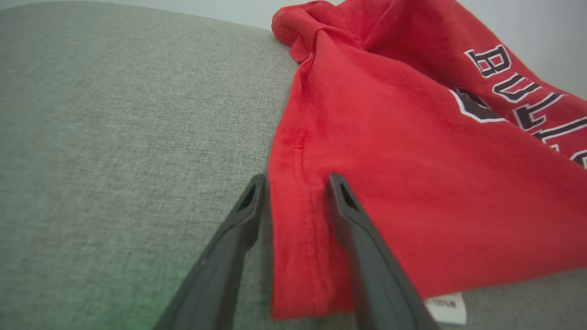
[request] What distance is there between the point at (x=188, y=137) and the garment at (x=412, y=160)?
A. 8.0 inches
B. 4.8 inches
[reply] B
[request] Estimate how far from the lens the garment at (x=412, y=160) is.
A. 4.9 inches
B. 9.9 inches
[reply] A
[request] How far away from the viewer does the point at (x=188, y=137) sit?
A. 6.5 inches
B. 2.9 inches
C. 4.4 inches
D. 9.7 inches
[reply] C
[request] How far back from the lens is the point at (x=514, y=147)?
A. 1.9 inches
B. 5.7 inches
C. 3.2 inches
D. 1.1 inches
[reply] B
